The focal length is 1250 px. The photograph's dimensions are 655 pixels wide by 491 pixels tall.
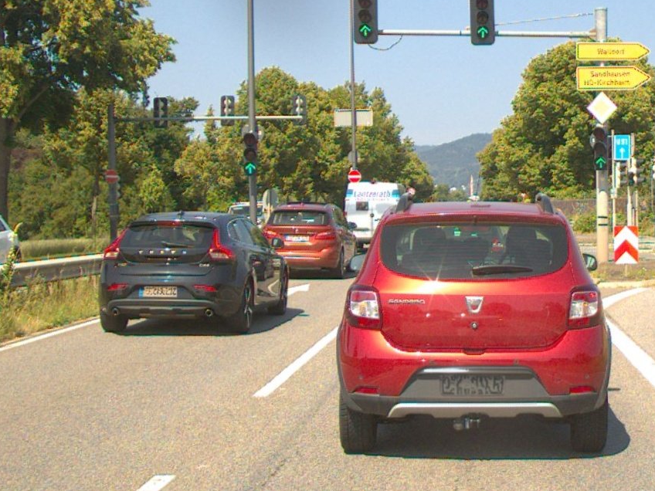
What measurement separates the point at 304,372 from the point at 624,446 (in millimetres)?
4476

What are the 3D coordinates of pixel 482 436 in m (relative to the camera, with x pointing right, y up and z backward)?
(1.00, -1.19, -8.12)

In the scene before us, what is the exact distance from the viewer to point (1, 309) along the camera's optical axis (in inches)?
587

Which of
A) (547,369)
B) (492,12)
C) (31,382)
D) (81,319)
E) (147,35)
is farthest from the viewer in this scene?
(147,35)

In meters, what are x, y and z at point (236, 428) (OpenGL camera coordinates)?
(-0.62, -1.21, -8.90)

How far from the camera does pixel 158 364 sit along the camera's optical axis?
12.5 m

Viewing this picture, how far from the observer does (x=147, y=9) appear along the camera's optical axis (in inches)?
2252

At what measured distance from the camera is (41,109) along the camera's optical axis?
57937 mm

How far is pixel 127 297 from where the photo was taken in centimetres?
1473

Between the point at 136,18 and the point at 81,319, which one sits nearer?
the point at 81,319

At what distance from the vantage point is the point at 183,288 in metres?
14.4

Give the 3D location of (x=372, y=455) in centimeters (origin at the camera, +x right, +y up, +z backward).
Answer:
(28, -121, -762)

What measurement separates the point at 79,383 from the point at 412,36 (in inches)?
942

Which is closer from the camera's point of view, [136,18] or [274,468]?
[274,468]

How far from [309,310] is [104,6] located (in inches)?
1423

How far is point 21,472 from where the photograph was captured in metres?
7.66

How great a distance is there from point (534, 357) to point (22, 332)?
9354mm

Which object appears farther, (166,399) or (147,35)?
(147,35)

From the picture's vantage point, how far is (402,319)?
732 centimetres

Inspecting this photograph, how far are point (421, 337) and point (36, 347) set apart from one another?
7856 mm

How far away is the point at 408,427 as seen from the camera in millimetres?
8703

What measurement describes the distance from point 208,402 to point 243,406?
28cm

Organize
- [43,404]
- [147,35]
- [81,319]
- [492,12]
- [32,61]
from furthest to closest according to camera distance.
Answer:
[32,61] → [147,35] → [492,12] → [81,319] → [43,404]
